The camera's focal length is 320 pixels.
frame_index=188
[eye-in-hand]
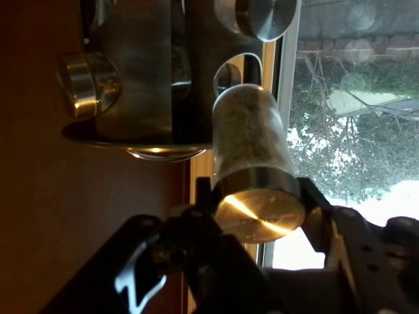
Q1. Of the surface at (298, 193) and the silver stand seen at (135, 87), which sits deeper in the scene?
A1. the silver stand seen at (135, 87)

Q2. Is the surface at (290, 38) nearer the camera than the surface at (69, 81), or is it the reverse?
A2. the surface at (69, 81)

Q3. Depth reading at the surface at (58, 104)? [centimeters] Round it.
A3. 42 cm

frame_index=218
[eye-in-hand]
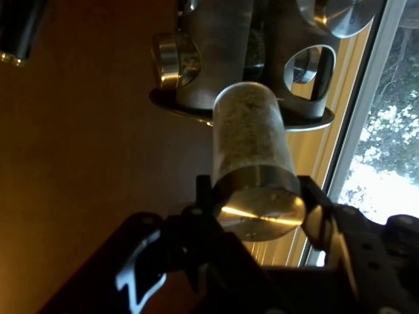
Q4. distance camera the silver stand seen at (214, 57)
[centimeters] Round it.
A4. 25 cm

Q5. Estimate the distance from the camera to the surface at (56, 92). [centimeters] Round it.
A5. 44 cm

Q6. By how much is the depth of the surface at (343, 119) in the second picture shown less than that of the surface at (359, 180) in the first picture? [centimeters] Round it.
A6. 98 cm

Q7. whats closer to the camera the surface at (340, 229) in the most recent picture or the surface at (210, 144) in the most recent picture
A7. the surface at (340, 229) in the most recent picture

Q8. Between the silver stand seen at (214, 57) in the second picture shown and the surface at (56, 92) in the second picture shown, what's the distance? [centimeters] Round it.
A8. 29 cm

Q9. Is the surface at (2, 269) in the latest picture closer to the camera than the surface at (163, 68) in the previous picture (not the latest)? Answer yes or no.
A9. no

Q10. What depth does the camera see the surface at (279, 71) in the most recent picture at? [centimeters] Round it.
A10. 27 cm

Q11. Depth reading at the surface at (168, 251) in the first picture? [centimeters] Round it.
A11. 12 cm

